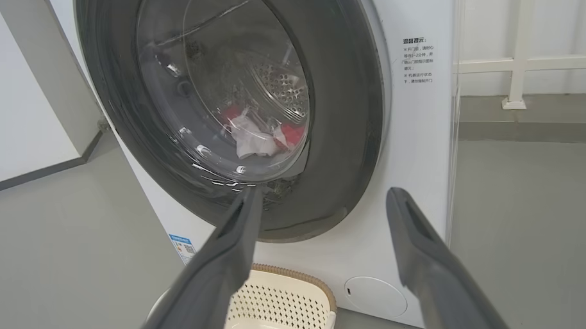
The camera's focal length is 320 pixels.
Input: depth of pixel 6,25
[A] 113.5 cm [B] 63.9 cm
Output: A
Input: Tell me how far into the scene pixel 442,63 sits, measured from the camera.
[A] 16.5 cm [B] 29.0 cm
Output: B
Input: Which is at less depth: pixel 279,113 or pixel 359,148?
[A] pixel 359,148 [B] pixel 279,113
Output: A
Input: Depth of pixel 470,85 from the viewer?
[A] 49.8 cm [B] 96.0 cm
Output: B
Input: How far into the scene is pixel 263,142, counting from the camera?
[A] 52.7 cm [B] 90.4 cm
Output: A
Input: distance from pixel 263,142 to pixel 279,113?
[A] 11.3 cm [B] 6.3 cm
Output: B
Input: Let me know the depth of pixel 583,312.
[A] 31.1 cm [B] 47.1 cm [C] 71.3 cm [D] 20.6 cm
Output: B
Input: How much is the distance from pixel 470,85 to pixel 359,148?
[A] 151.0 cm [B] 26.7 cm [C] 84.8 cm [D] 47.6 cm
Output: C
